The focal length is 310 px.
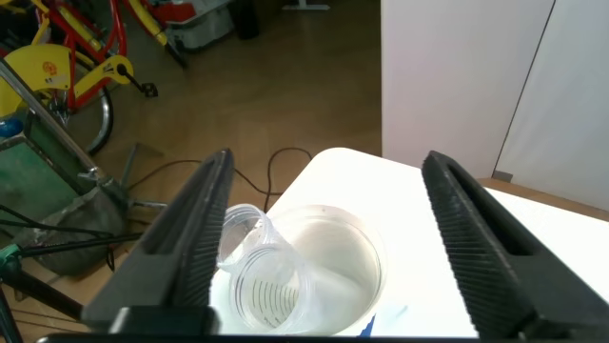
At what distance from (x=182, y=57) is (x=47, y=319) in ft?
7.020

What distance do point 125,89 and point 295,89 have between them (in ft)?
4.935

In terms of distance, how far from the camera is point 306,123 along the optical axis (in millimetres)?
1679

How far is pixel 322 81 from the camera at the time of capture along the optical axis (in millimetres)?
1937

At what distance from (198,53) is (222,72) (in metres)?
0.544

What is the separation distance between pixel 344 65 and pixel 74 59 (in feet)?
5.305

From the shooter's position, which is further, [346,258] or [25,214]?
[25,214]

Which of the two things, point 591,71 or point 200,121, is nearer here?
point 591,71

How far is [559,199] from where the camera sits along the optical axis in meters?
0.979

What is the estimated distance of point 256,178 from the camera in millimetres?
1468

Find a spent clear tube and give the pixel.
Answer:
(266, 285)

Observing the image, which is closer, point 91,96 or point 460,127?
point 460,127

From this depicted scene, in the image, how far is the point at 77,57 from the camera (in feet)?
5.984

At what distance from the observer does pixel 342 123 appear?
162.2cm

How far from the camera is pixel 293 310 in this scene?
0.129 metres

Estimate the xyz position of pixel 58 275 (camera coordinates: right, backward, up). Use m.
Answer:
(-0.999, -1.265, -0.437)

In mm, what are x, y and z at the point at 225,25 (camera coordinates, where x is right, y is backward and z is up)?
(-712, -2947, 1396)

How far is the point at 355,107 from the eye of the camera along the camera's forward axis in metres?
1.691
